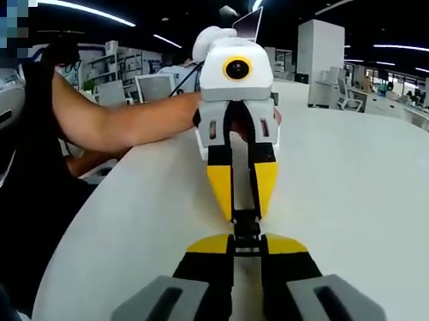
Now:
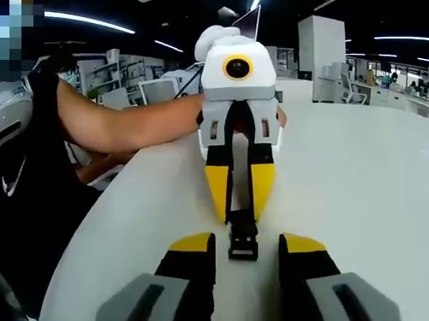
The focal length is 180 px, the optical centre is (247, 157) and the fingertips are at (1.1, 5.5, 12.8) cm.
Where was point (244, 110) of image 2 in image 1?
[241, 111]
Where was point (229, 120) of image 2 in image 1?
[226, 120]
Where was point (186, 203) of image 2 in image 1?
[181, 202]
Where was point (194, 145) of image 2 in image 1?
[190, 143]
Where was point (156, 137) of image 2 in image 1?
[151, 134]
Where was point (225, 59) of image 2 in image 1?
[226, 60]
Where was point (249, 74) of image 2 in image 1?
[248, 75]
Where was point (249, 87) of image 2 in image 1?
[247, 88]
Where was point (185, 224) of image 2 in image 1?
[182, 224]
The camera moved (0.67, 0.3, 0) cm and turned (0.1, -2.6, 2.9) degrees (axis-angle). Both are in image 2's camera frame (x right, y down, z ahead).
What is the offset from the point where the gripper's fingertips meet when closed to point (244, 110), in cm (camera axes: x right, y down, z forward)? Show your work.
In image 1: (241, 111)
Lens distortion: small
Corrected for the turn = (241, 111) rotated by (-0.1, 2.6, -2.9) degrees = (247, 112)
Parallax in x = 247 - 244 = 3 px, too small to triangulate
Depth ≈ 18.8 cm
Right of the camera = (x - centre x) · depth / focal length = (244 - 247) · 18.8 / 180 = -0.3 cm
Down from the camera = (y - centre y) · depth / focal length = (110 - 157) · 18.8 / 180 = -4.9 cm
From the fingertips = (right, down, depth) - fingertips = (-0.3, -4.9, 18.8) - (1.1, 5.5, 12.8) = (-1.4, -10.4, 6.0) cm
Would the fingertips close on that exact spot? no
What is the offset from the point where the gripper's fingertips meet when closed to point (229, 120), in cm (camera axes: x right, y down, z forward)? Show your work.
In image 1: (226, 120)
Lens distortion: small
Corrected for the turn = (226, 120) rotated by (-0.1, 2.6, -2.9) degrees = (232, 121)
Parallax in x = 232 - 229 = 3 px, too small to triangulate
Depth ≈ 17.7 cm
Right of the camera = (x - centre x) · depth / focal length = (229 - 247) · 17.7 / 180 = -1.8 cm
Down from the camera = (y - centre y) · depth / focal length = (120 - 157) · 17.7 / 180 = -3.6 cm
From the fingertips = (right, down, depth) - fingertips = (-1.8, -3.6, 17.7) - (1.1, 5.5, 12.8) = (-2.9, -9.1, 4.9) cm
Would the fingertips close on that exact spot? no
